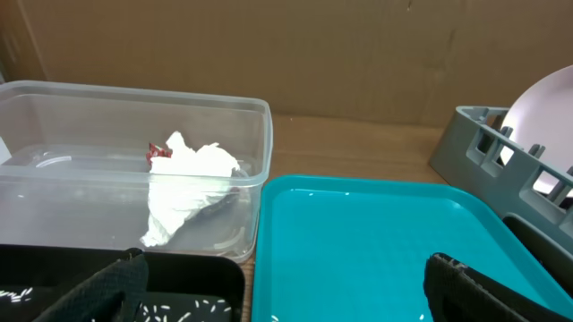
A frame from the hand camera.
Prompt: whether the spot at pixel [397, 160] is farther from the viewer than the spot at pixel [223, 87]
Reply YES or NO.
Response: NO.

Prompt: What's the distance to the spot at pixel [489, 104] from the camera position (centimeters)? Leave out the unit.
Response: 61.5

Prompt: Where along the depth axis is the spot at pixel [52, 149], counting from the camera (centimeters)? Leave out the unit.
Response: 39.1

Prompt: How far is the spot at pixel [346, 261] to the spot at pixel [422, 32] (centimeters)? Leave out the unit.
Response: 45.6

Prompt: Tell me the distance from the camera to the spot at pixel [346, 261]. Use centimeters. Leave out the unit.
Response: 30.1

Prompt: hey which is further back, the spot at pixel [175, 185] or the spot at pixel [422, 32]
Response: spot at pixel [422, 32]

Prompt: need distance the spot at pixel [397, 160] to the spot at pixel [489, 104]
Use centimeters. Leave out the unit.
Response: 29.4

